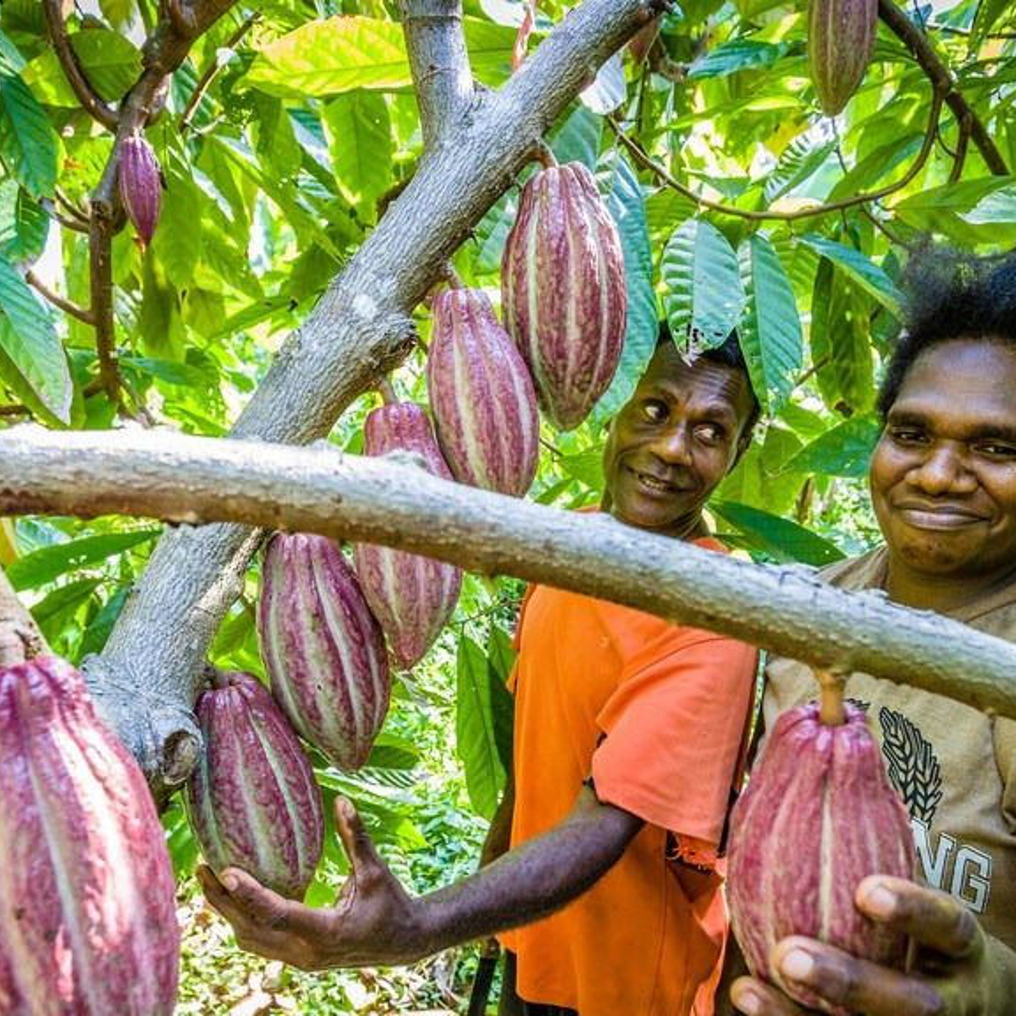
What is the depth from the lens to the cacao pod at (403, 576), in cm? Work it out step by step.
Opposite edges: (385, 403), (415, 666)
Physical size across the view ≈ 22.2 cm
Size in pixels = √((415 − 385)² + (666 − 403)²) = 265 px
Focal length ≈ 1080 px
Distance = focal length × physical size ÷ size in pixels = 1080 × 22.2 ÷ 265 = 90.5 cm
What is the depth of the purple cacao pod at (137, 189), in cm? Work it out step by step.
Opposite edges: (139, 133), (139, 241)
Physical size across the view ≈ 15.5 cm
Size in pixels = 241 − 133 = 108 px
Distance = focal length × physical size ÷ size in pixels = 1080 × 15.5 ÷ 108 = 155.0 cm
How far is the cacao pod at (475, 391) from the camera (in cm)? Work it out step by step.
Opposite edges: (461, 286), (500, 494)
Physical size across the view ≈ 18.2 cm
Size in pixels = √((500 − 461)² + (494 − 286)²) = 212 px
Distance = focal length × physical size ÷ size in pixels = 1080 × 18.2 ÷ 212 = 92.7 cm
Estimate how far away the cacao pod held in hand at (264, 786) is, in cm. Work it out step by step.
Opposite edges: (237, 672), (217, 872)
Physical size across the view ≈ 16.3 cm
Size in pixels = √((237 − 217)² + (872 − 672)²) = 201 px
Distance = focal length × physical size ÷ size in pixels = 1080 × 16.3 ÷ 201 = 87.6 cm
